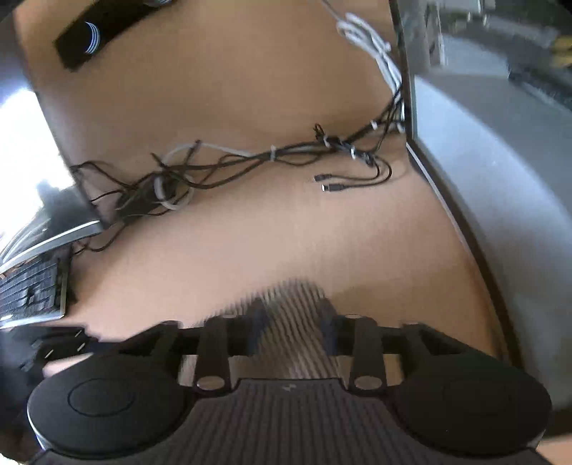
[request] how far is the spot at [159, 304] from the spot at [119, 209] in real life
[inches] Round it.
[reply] 9 in
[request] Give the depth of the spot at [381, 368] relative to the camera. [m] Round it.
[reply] 0.06 m
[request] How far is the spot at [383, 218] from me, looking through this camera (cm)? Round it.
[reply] 27 cm
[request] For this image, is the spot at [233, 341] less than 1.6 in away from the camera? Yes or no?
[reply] no
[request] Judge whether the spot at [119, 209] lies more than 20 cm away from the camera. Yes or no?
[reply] yes
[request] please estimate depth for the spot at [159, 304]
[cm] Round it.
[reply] 28 cm
